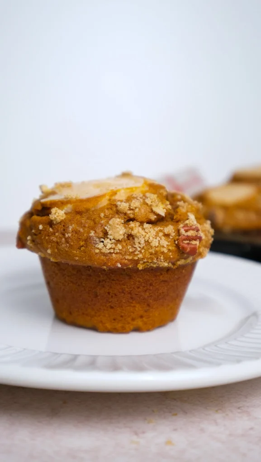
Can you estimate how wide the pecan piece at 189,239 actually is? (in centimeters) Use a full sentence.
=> The pecan piece at 189,239 is roughly 0.9 centimeters across.
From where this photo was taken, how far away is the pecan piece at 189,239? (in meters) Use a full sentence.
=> In this image, the depth of the pecan piece at 189,239 is roughly 0.336 meters.
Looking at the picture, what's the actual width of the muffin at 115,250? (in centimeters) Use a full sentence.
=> For the muffin at 115,250, the width is 7.8 centimeters.
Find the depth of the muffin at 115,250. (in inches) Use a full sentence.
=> The camera is separated from the muffin at 115,250 by 13.0 inches.
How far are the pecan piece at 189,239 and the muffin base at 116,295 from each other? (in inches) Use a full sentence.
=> The distance of the pecan piece at 189,239 from the muffin base at 116,295 is about 1.6 inches.
